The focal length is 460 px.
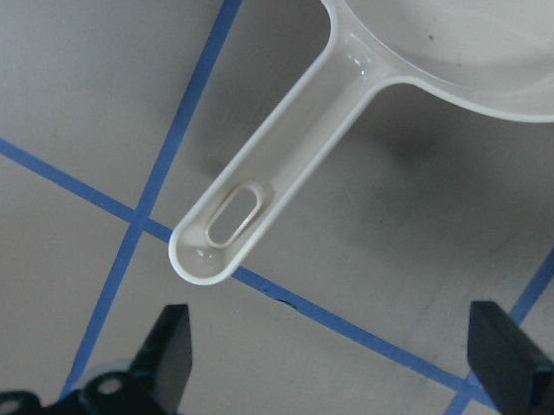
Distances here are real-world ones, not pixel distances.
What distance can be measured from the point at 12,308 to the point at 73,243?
0.072 metres

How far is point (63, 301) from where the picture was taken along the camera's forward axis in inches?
12.83

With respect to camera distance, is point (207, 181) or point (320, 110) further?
point (207, 181)

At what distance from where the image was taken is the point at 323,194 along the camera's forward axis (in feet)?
0.923

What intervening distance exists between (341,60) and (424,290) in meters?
0.151

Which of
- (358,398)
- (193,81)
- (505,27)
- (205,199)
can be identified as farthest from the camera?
(358,398)

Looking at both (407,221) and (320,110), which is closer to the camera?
(320,110)

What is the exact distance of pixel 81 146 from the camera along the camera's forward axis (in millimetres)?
297

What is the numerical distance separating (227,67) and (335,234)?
11.9 cm

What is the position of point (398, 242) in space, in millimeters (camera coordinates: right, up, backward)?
(74, -21, -281)

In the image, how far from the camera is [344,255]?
28.8 cm

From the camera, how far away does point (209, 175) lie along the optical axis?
289 millimetres

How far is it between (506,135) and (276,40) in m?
0.143

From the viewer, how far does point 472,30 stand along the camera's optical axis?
0.804 ft

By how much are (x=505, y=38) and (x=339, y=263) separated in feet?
0.524

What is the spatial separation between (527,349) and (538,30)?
20.0 cm

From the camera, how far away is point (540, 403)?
0.080 metres

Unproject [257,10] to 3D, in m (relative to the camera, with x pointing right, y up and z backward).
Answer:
(-0.011, 0.113, -0.262)

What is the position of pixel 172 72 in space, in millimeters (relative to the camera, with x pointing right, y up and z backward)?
(-62, 81, -278)

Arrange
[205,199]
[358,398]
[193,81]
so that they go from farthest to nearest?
[358,398] → [193,81] → [205,199]

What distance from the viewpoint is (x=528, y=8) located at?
238mm

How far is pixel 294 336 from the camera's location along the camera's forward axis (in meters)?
0.306
